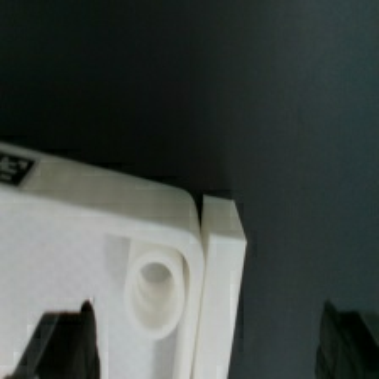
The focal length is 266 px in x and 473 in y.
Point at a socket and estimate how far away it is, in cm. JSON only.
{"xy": [153, 291], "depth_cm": 16.6}
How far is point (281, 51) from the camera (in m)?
0.153
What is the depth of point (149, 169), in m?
0.161
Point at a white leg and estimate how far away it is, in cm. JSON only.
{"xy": [224, 271], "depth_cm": 15.0}
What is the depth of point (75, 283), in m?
0.172
